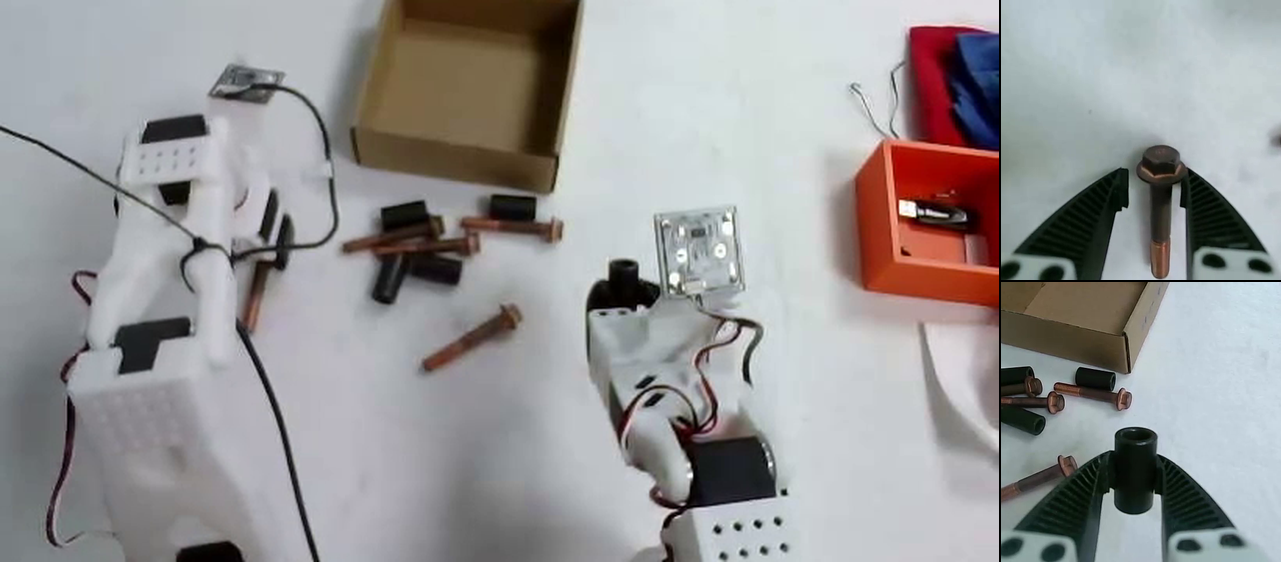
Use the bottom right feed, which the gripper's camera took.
Prompt: Which has the larger distance to the camera, the short black sleeve at column 1136, row 477 or pixel column 1111, row 322?
A. the short black sleeve at column 1136, row 477
B. pixel column 1111, row 322
Response: B

Prompt: i need the depth for pixel column 1129, row 343
A. 85 millimeters
B. 52 millimeters
C. 225 millimeters
D. 138 millimeters
Response: C

Prompt: Report the depth value at pixel column 1065, row 366.
A. 267 millimeters
B. 180 millimeters
C. 397 millimeters
D. 590 millimeters
Response: A

Prompt: dist the short black sleeve at column 1136, row 477 to pixel column 1057, row 543?
A. 60 millimeters
B. 13 millimeters
C. 128 millimeters
D. 28 millimeters
Response: A

